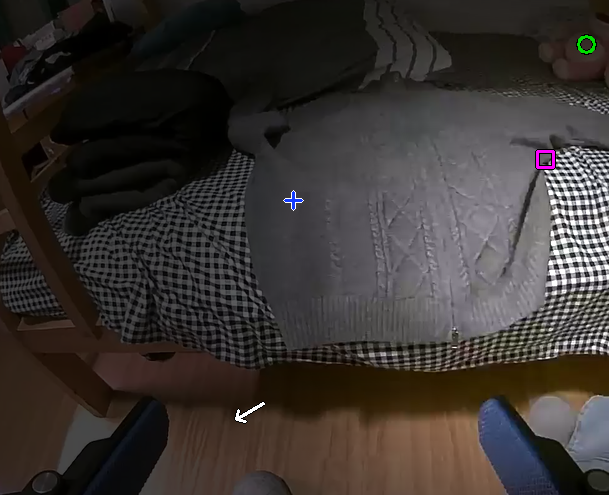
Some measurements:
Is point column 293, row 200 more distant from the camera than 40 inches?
Nope
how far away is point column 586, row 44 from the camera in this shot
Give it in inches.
Approximately 30.0 inches
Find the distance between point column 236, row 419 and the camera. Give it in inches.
Approximately 32.5 inches
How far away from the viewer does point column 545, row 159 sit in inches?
Approximately 19.9 inches
